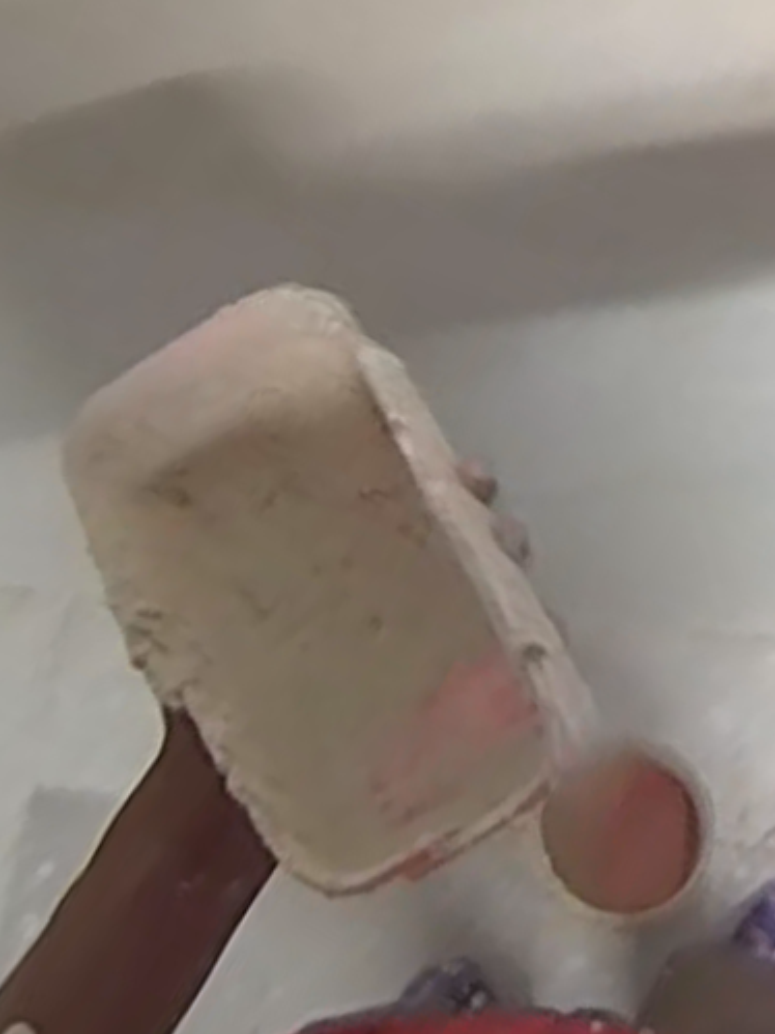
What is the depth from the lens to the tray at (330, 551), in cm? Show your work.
Opposite edges: (164, 346), (466, 849)
Physical size across the line of sight ≈ 19.5 cm
Apparent size = √((466 − 164)² + (849 − 346)²) = 587 px
Focal length ≈ 1440 px
Depth = focal length × physical size / apparent size = 1440 × 19.5 / 587 = 47.8 cm
